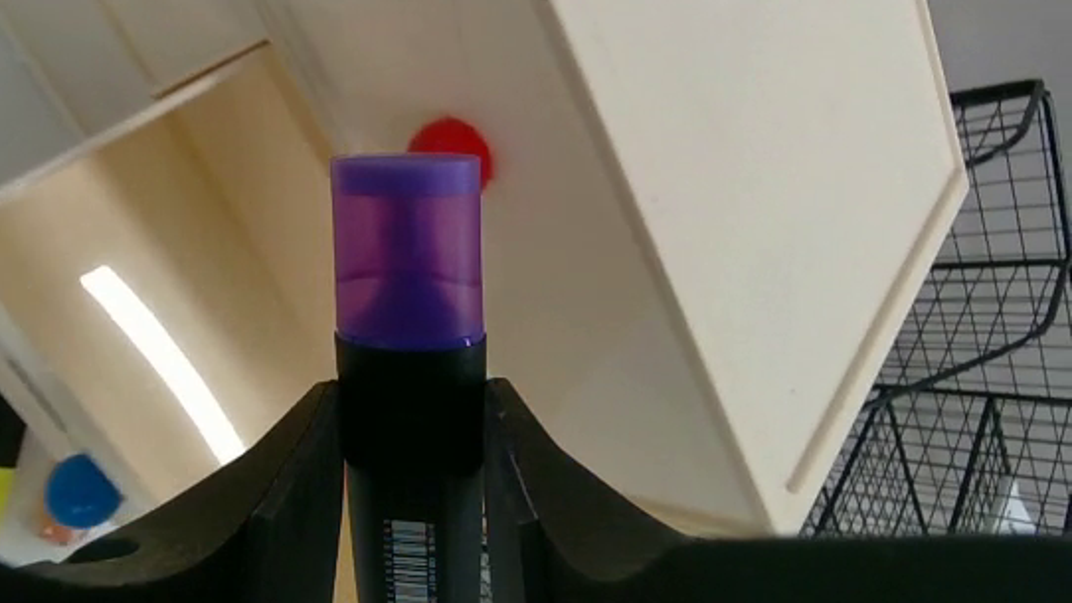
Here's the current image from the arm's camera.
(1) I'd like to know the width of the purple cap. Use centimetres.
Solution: 2.5 centimeters.
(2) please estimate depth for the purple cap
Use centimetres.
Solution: 12.6 centimeters.
